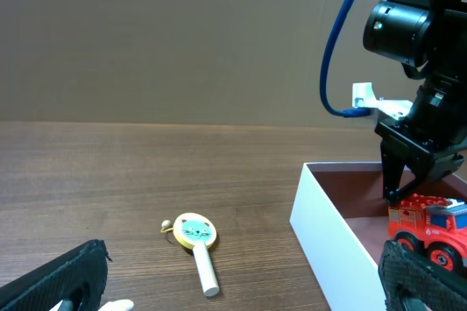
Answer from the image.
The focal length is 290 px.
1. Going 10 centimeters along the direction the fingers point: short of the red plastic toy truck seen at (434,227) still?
yes
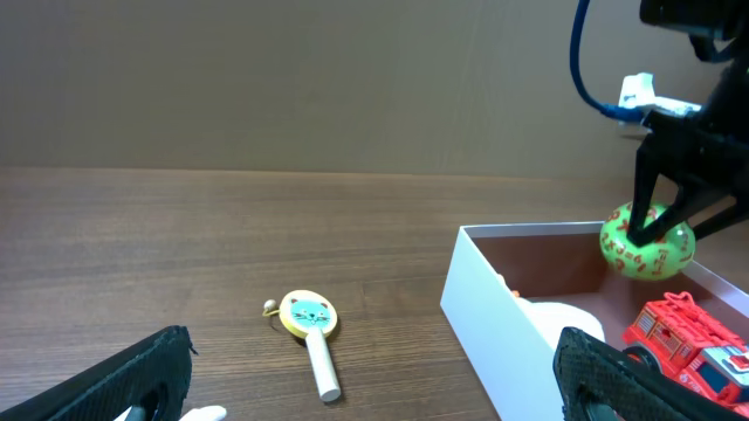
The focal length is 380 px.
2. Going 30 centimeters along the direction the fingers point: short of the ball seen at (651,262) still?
no
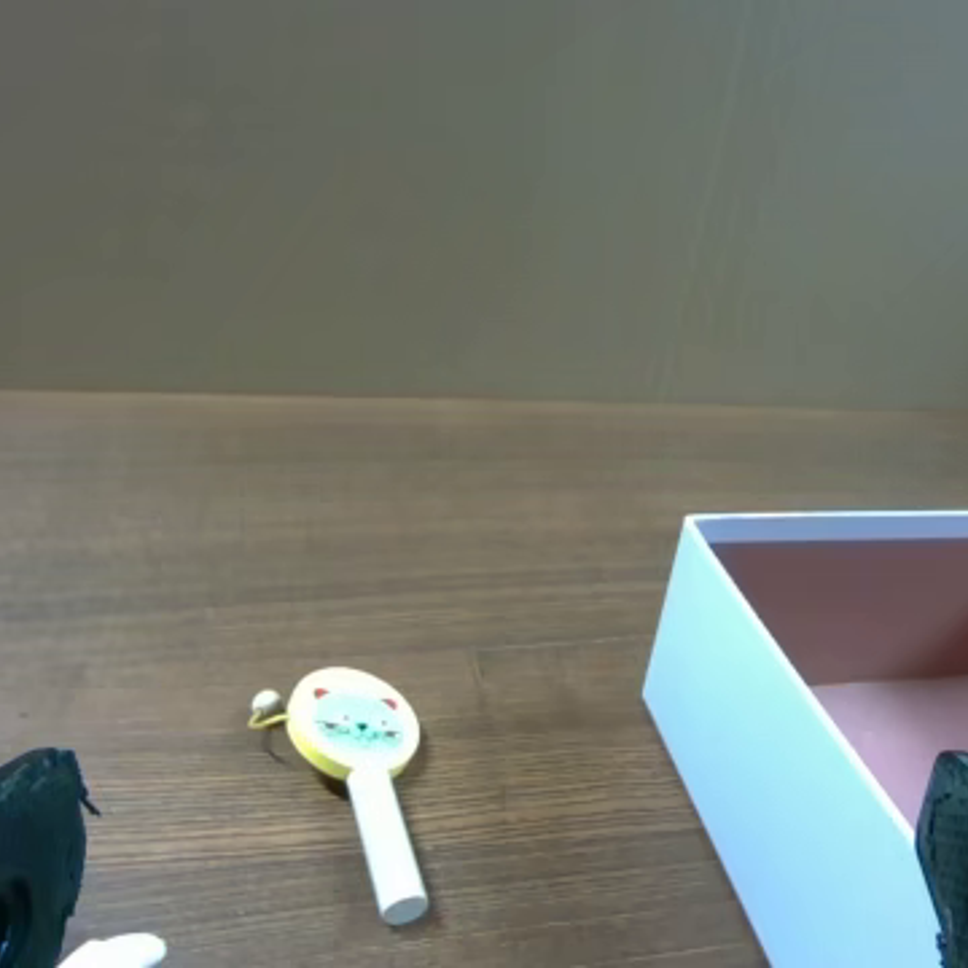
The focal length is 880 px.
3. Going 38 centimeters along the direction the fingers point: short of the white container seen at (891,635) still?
no
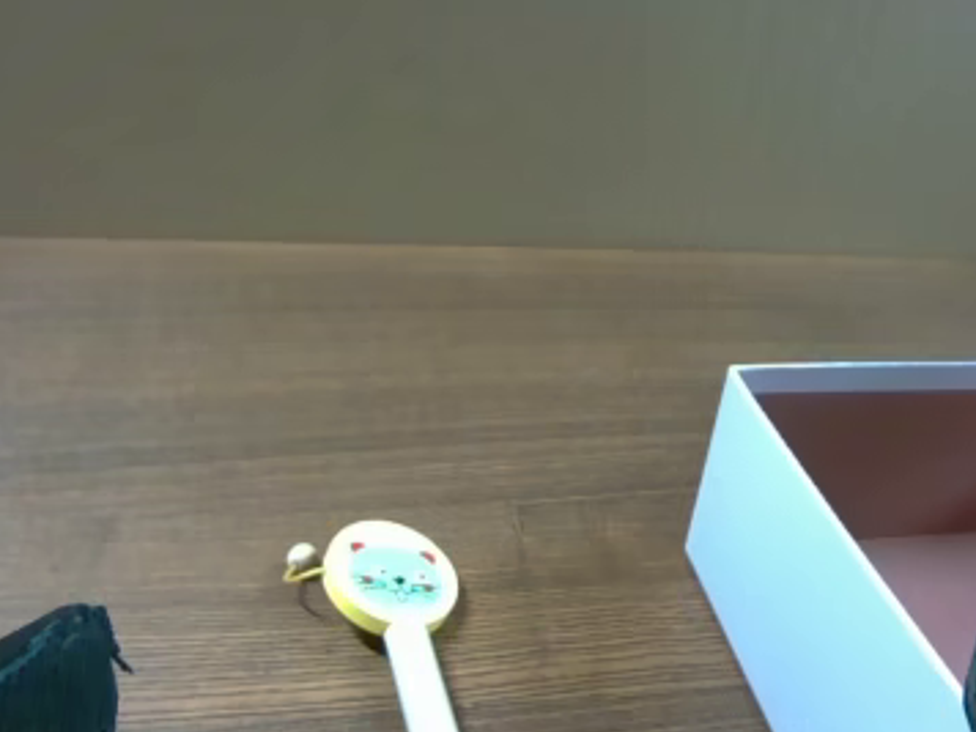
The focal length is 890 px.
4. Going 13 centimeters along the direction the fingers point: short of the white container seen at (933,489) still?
yes
